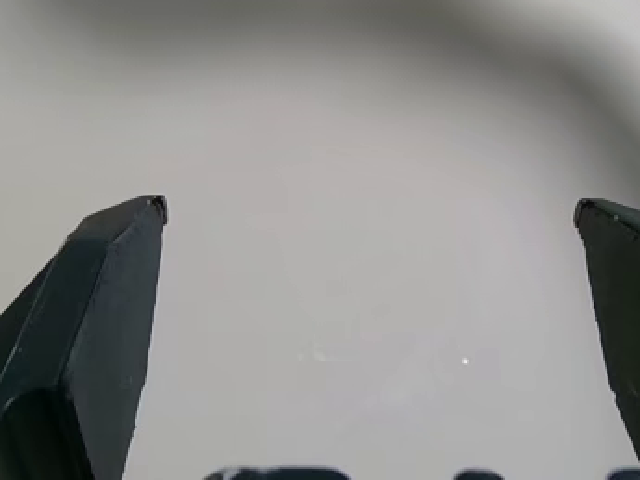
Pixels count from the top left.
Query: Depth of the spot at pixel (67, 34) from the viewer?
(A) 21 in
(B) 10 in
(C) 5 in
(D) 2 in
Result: (B)
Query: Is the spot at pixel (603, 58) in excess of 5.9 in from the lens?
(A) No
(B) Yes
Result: (B)
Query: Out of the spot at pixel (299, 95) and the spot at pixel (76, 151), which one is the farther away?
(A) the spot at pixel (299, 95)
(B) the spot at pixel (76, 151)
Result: (A)
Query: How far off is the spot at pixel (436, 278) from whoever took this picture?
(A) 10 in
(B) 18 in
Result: (A)
